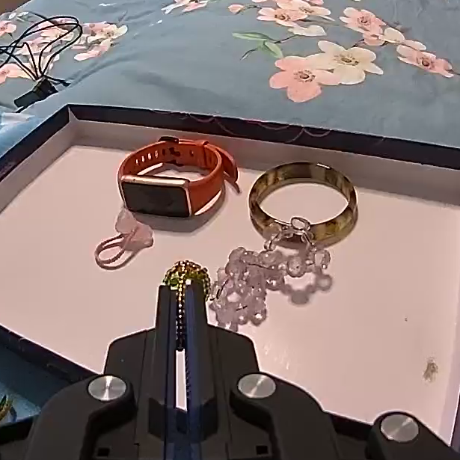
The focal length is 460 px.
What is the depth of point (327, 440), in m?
0.064
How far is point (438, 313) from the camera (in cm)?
18.3
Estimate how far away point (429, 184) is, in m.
0.241
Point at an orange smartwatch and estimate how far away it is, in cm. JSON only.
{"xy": [145, 192], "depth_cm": 26.6}
